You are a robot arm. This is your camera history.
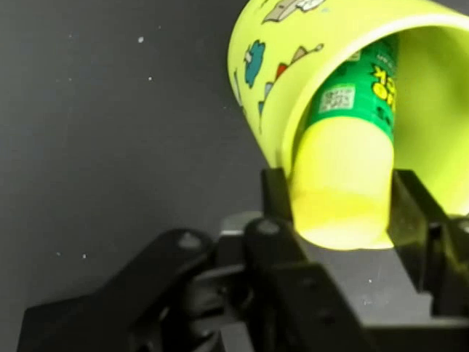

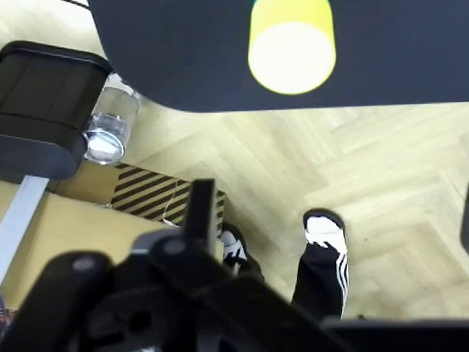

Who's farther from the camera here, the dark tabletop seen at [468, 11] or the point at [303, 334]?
The dark tabletop seen at [468, 11], I'd say.
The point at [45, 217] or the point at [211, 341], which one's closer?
The closer one is the point at [211, 341].
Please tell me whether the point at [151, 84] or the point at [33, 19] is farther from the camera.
The point at [33, 19] is further away.
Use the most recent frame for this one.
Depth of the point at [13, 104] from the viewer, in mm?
Around 1086 mm.
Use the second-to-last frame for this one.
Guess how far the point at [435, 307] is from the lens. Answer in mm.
The point at [435, 307] sits about 136 mm away.
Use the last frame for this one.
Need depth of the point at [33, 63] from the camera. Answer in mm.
1183 mm, roughly.
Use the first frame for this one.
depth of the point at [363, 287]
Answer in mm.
It's 348 mm away.
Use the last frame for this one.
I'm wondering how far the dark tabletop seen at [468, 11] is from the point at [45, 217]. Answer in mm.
Roughly 1070 mm.
